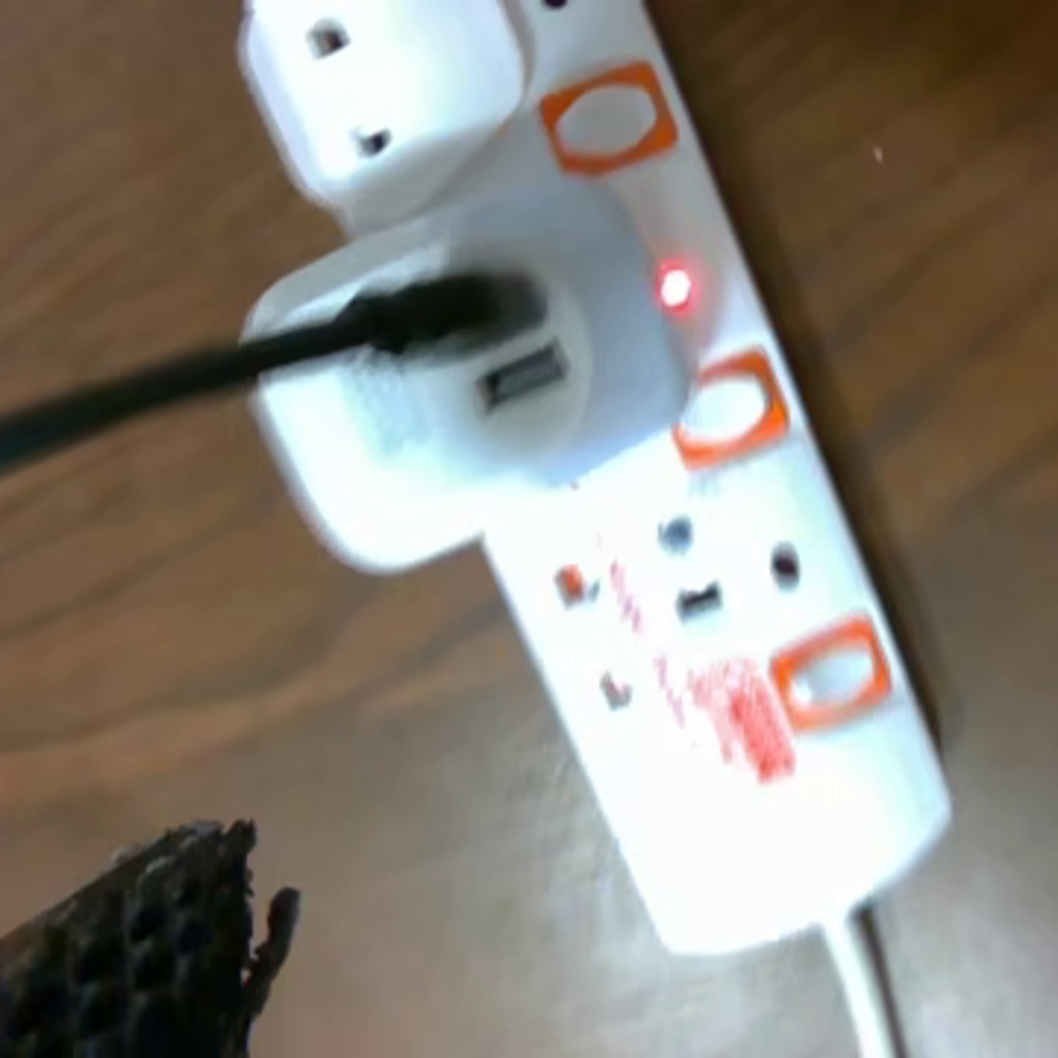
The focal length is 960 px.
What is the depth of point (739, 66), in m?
0.180
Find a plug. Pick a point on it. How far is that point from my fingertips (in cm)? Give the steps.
Where the fingertips would meet: at (674, 875), depth ≈ 9.5 cm
Plug: at (427, 442), depth ≈ 14.4 cm
Forward = object depth - fingertip depth = 14.4 - 9.5 = 4.9 cm
Right of the fingertips ≈ -3.7 cm
Down from the fingertips ≈ -4.7 cm
Straight-line distance = √(forward² + right² + down²) = √(4.9² + (-3.7)² + (-4.7)²) = 7.7 cm
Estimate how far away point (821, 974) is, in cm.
21.9
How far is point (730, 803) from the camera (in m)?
0.186
